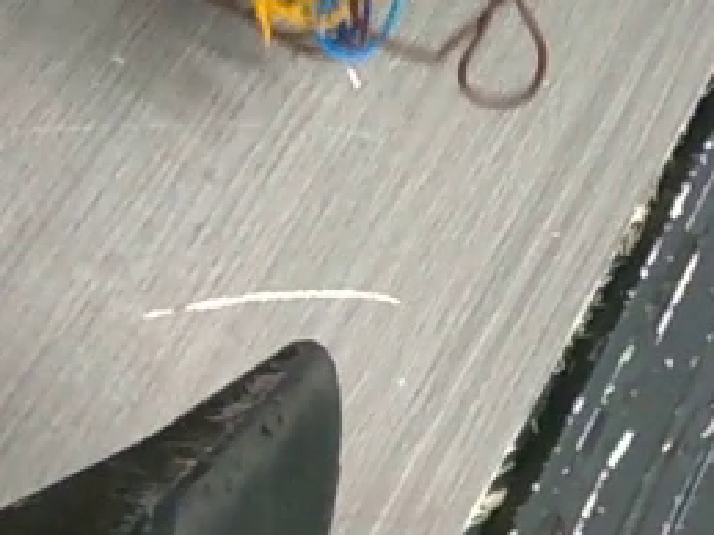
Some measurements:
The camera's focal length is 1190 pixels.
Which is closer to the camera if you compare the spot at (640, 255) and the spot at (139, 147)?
spot at (139, 147)
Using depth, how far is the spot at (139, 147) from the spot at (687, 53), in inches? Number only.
8.2
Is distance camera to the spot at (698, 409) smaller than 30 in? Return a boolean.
true
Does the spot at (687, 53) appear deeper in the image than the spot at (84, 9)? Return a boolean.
true
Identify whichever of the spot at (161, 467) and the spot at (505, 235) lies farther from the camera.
spot at (505, 235)
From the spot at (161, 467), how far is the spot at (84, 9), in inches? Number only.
10.7
